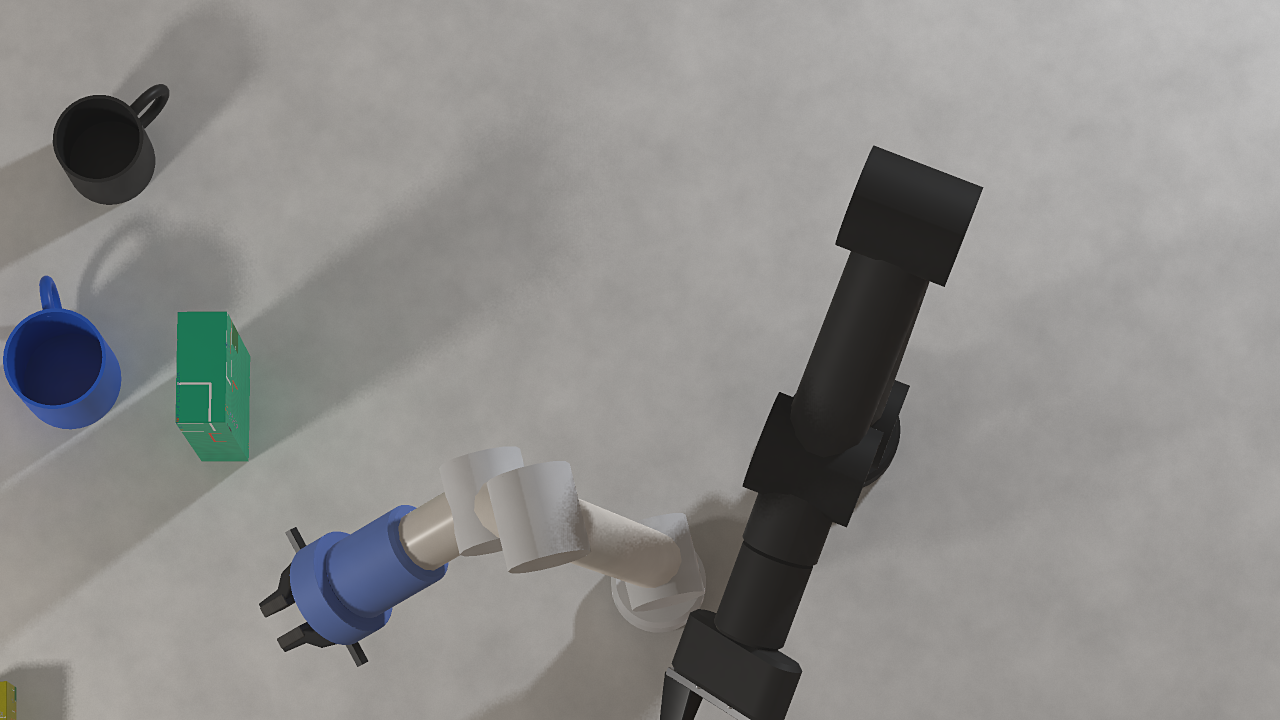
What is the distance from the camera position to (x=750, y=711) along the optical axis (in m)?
2.61

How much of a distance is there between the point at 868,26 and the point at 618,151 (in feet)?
0.78

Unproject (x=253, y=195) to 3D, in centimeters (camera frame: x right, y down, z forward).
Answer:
(-32.4, -13.8, 310.6)

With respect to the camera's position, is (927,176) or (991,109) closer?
(927,176)

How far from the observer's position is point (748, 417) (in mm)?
3067

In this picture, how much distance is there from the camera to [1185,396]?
3.07 meters

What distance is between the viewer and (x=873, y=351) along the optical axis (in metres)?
2.53

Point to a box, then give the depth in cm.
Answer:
(212, 386), 289.5 cm

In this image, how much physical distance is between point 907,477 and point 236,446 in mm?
551

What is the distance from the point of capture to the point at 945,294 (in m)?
3.09

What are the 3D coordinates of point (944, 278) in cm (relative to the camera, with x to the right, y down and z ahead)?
(20.4, -5.5, 248.3)

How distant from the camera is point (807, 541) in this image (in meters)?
2.61

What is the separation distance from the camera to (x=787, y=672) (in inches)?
102.59

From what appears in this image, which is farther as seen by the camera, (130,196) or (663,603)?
(130,196)

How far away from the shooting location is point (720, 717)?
3.02m

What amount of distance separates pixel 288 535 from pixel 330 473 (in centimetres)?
34.9

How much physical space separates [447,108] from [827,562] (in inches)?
19.66

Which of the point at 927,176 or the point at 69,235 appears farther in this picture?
the point at 69,235
